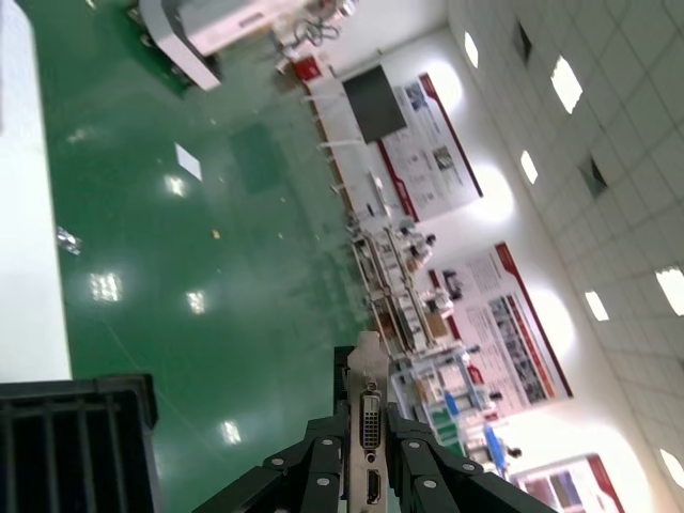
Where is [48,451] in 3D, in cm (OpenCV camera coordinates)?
(-29.3, 19.1, 41.1)

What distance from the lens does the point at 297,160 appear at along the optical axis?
610.6 cm

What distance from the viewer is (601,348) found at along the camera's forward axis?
656.6cm

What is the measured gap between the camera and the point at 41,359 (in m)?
0.568

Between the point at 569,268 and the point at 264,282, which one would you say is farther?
the point at 569,268

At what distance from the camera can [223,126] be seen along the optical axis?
148.60 inches

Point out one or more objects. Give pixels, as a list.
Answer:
- graphics card (370, 413)

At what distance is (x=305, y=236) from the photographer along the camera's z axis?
497.2 cm

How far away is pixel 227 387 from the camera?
7.592ft

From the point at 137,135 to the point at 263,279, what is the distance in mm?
1411

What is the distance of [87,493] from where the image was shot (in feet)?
1.411

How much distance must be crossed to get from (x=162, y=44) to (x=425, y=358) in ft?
18.295

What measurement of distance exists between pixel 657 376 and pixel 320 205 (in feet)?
16.695

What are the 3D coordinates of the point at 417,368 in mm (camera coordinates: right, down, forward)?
(1162, 1731, 6661)

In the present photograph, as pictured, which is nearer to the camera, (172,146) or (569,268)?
(172,146)

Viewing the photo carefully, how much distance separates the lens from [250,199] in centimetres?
373.1

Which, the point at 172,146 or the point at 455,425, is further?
the point at 455,425

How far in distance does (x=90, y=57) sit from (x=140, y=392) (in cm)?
240.0
